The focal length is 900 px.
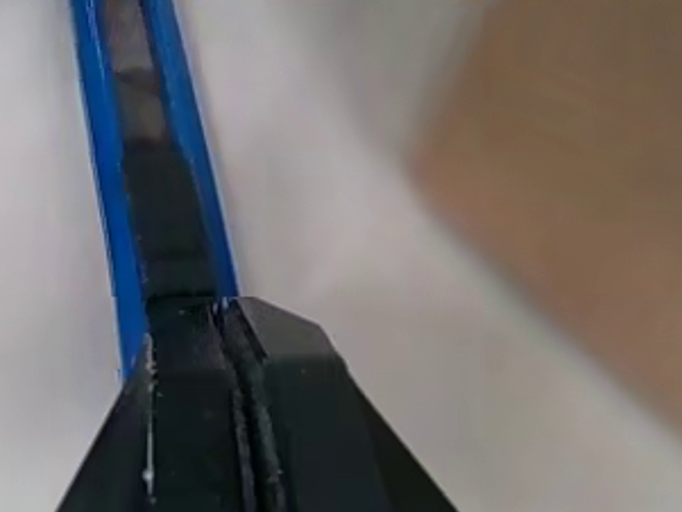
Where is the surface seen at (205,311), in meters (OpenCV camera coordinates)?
(-0.014, 0.006, 0.092)

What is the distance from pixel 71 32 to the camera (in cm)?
13.5

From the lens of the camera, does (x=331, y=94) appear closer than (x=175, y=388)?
No

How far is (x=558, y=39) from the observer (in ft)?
0.286

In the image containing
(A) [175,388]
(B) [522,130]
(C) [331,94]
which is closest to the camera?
(A) [175,388]

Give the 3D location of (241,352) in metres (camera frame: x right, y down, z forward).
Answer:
(-0.009, 0.008, 0.078)

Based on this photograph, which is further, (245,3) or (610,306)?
(245,3)

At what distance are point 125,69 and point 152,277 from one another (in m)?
0.037

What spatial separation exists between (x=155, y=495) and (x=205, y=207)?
0.059 meters

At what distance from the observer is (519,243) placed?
0.364 feet

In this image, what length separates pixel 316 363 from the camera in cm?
7.5

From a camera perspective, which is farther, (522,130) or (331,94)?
(331,94)

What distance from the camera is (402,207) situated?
0.128 meters

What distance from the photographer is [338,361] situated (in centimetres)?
7.6

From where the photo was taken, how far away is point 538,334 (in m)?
0.118

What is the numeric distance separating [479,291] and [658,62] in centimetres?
4.6

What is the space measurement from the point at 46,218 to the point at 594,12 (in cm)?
7.5

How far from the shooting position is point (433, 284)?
0.404 feet

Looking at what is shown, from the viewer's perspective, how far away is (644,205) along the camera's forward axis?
92mm

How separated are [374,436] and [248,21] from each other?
8.8 cm

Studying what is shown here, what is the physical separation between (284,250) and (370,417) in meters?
0.054

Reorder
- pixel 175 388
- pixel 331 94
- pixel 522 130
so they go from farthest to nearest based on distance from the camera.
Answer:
pixel 331 94 > pixel 522 130 > pixel 175 388

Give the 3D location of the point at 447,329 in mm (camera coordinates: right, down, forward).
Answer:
(13, 9, 121)
